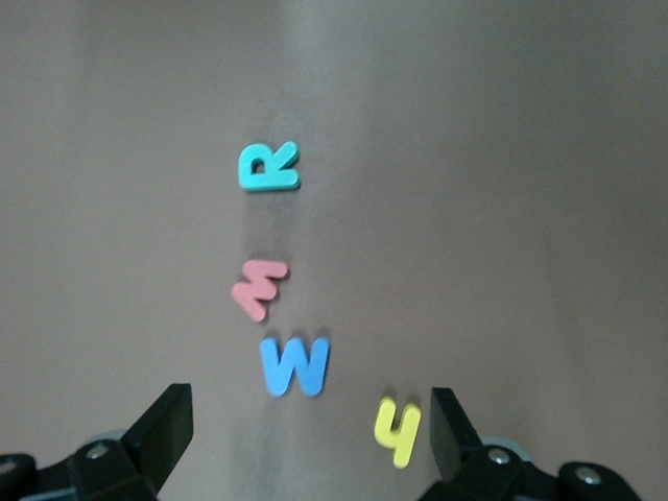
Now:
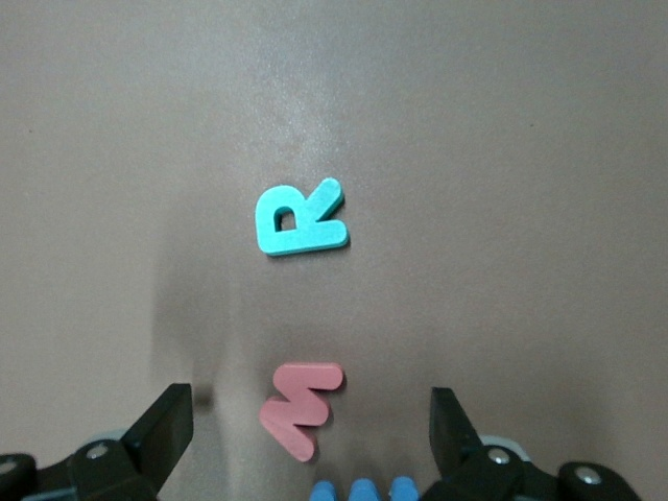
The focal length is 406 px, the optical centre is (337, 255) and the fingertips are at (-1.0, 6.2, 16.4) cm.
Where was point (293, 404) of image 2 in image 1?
[254, 286]
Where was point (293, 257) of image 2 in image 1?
[262, 192]
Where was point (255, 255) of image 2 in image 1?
[236, 188]
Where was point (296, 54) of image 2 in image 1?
[276, 52]
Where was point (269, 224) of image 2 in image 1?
[247, 169]
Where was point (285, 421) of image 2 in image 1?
[248, 296]
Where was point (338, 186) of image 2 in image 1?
[295, 147]
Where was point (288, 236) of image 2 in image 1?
[259, 178]
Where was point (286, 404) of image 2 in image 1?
[249, 286]
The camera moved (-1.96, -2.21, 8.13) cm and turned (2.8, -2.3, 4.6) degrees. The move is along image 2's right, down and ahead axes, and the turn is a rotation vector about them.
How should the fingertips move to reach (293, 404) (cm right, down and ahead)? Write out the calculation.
In image 1: (254, 286)
Lens distortion: small
Without the rotation = (254, 286) rotated by (-2.8, 2.3, -4.6) degrees = (274, 312)
Disparity in y = 312 - 404 = -92 px
Pixels from centre = 312 - 255 = 57 px
Depth = (focal length * move down - pixels from centre * move ahead) / disparity = (406 * (-2.21) - 57 * 8.13) / (-92) = (-897.26 - 463.41) / (-92) = -1360.67 / (-92) = 14.8 cm
Right of the camera = (x - centre x) * depth / focal length = (293 - 337) * 14.8 / 406 = -1.6 cm
Down from the camera = (y - centre y) * depth / focal length = (404 - 255) * 14.8 / 406 = 5.4 cm
Offset = (right, down, depth) - fingertips = (-1.6, 5.4, 14.8) - (-1.0, 6.2, 16.4) = (-0.6, -0.8, -1.6) cm
Between the fingers? yes
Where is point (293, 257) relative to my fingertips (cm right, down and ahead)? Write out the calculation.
In image 1: (262, 192)
Lens distortion: small
Without the rotation = (262, 192) rotated by (-2.8, 2.3, -4.6) degrees = (275, 218)
Disparity in y = 218 - 257 = -39 px
Pixels from centre = 218 - 255 = -37 px
Depth = (focal length * move down - pixels from centre * move ahead) / disparity = (406 * (-2.21) - (-37) * 8.13) / (-39) = (-897.26 - (-300.81)) / (-39) = -596.45 / (-39) = 15.3 cm
Right of the camera = (x - centre x) * depth / focal length = (293 - 337) * 15.3 / 406 = -1.7 cm
Down from the camera = (y - centre y) * depth / focal length = (257 - 255) * 15.3 / 406 = 0.1 cm
Offset = (right, down, depth) - fingertips = (-1.7, 0.1, 15.3) - (-1.0, 6.2, 16.4) = (-0.7, -6.1, -1.1) cm
Between the fingers? no
